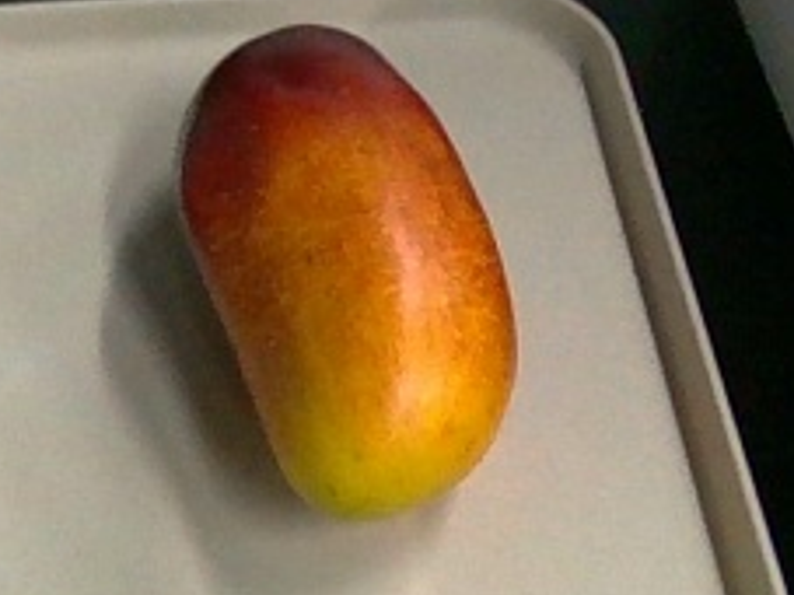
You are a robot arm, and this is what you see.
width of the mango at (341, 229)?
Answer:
around 57 millimetres
